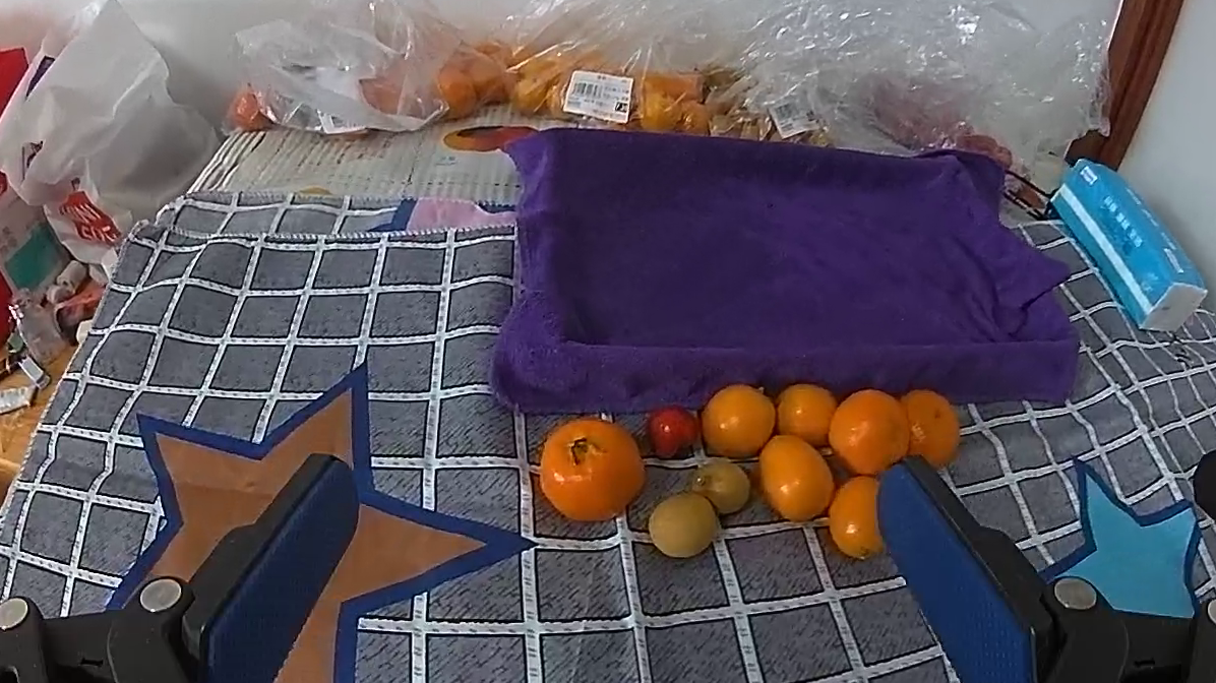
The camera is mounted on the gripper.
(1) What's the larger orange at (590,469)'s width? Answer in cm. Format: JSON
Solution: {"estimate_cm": 4.3}
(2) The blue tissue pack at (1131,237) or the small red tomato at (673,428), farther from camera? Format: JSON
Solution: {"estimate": "blue tissue pack"}
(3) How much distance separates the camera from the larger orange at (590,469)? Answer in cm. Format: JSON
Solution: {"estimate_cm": 23.5}
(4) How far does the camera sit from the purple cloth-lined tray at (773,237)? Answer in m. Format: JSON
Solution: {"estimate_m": 0.405}
